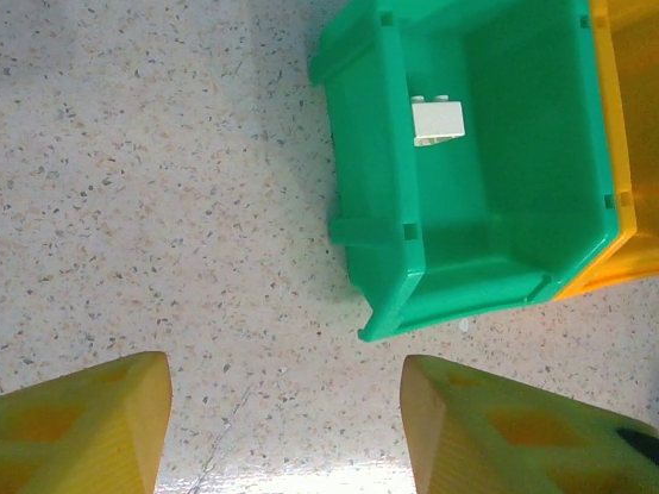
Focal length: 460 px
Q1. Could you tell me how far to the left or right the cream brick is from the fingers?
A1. About 82 mm right, I think.

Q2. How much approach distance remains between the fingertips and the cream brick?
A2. About 179 mm, forward only.

